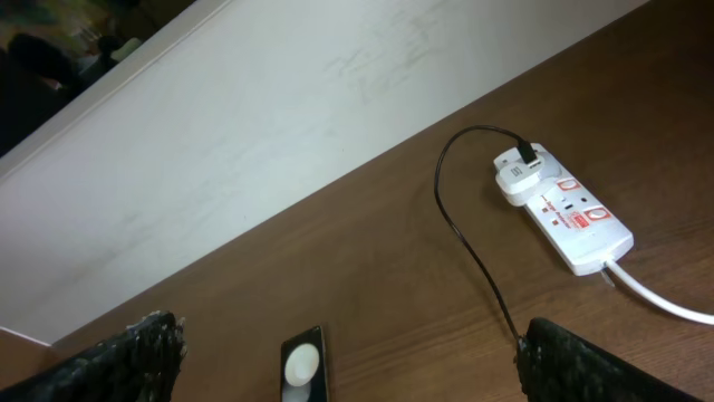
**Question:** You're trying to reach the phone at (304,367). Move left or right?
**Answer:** left

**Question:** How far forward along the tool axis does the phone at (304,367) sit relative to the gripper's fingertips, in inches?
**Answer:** 10.7 in

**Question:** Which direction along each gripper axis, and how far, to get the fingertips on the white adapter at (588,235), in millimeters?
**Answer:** right: 244 mm; down: 118 mm; forward: 257 mm

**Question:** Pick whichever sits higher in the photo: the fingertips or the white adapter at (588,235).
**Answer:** the white adapter at (588,235)

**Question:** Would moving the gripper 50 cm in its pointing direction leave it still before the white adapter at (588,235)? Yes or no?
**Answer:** no

